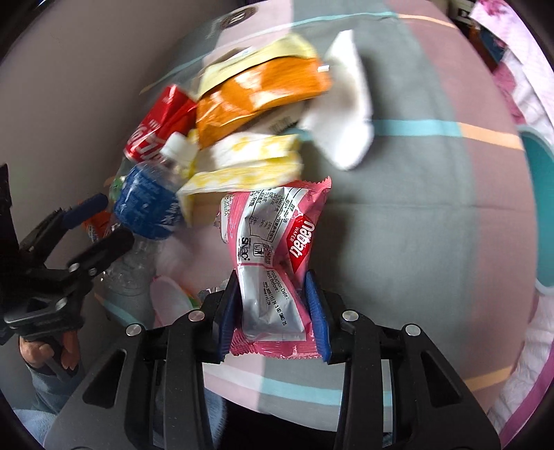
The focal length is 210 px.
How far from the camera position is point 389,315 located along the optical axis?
11.9 cm

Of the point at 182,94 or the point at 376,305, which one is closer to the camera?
the point at 376,305

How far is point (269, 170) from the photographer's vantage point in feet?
0.462

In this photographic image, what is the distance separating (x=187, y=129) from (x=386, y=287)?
0.235 meters

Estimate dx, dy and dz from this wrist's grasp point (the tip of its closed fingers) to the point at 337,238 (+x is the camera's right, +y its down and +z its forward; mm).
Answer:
(43, -26, 13)

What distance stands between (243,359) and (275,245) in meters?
0.114

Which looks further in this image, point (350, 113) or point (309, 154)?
point (309, 154)

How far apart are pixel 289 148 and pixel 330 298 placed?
102 millimetres

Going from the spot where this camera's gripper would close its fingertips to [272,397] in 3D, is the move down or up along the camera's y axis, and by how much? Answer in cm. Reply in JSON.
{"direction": "down", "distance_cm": 11.0}

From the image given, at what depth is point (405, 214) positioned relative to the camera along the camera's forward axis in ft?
0.413

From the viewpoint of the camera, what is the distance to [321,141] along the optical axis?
14.4cm

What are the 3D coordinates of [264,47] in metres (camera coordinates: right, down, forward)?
(-0.008, -0.151, 0.136)

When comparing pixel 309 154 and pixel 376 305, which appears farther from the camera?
pixel 309 154

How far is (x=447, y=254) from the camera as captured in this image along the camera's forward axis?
0.360ft

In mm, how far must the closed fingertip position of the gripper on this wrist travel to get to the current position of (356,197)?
80

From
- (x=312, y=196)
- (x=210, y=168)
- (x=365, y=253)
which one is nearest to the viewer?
(x=312, y=196)

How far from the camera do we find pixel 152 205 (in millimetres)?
153

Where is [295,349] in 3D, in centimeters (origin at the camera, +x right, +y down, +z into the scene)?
(1.2, 6.7, 9.9)

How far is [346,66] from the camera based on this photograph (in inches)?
5.16

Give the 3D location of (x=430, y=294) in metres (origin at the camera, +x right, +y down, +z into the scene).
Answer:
(0.107, 0.048, 0.110)

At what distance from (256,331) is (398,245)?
0.104 metres

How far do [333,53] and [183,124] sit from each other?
0.167 m

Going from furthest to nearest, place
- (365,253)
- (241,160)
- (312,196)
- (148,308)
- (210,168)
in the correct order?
(148,308), (210,168), (241,160), (365,253), (312,196)

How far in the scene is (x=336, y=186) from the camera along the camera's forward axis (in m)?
0.148

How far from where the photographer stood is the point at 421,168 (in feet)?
0.409

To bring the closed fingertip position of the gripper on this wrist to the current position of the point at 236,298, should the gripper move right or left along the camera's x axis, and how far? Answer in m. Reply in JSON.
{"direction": "left", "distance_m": 0.019}

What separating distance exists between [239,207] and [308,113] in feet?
0.300
